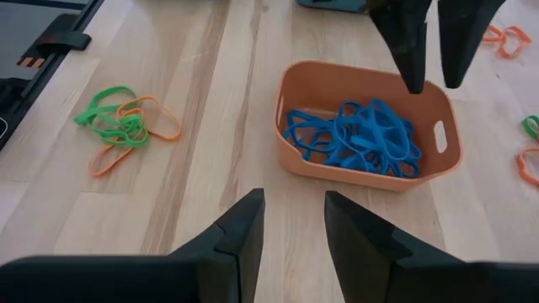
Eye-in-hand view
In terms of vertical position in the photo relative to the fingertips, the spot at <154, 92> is further up.
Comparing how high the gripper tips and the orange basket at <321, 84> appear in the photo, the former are lower.
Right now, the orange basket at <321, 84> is 19 cm from the gripper tips.
